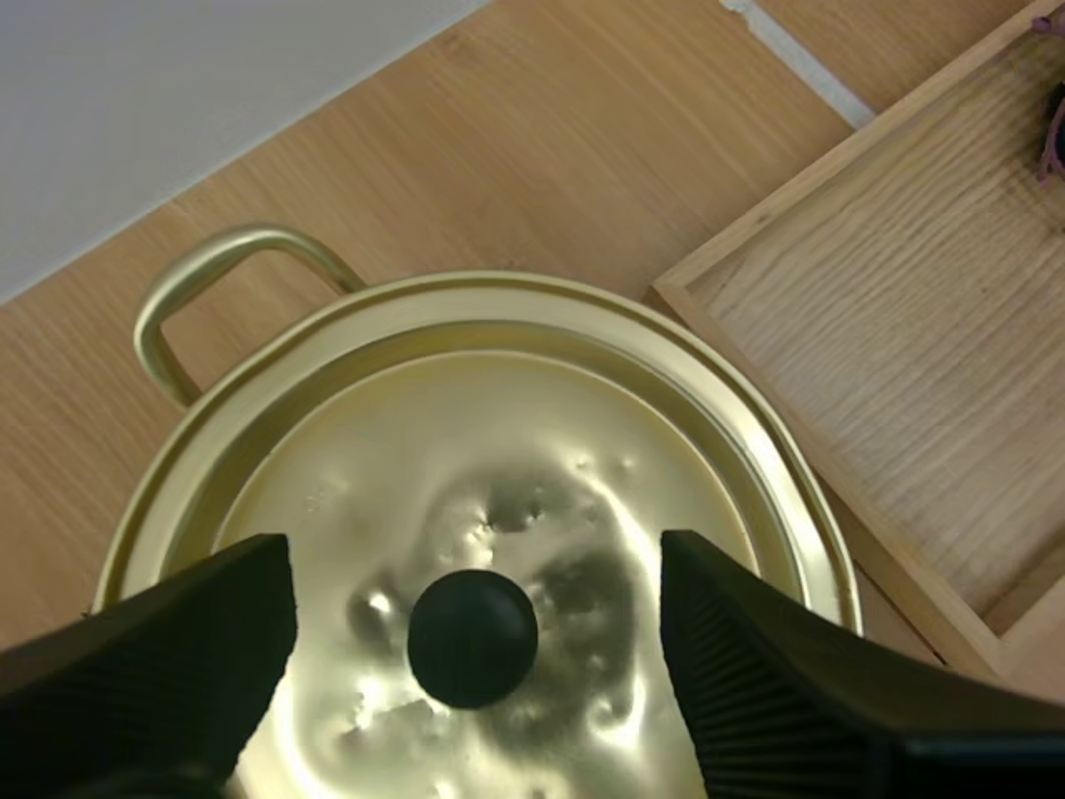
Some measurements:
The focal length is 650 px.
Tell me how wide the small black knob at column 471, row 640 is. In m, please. Roughly 0.026 meters.
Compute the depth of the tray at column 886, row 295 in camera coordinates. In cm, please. Roughly 23.8 centimeters.
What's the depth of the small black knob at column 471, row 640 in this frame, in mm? Roughly 132 millimeters.
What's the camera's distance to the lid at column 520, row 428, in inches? Roughly 6.3 inches.
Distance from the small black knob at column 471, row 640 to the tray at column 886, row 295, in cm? Roughly 19.7 centimeters.
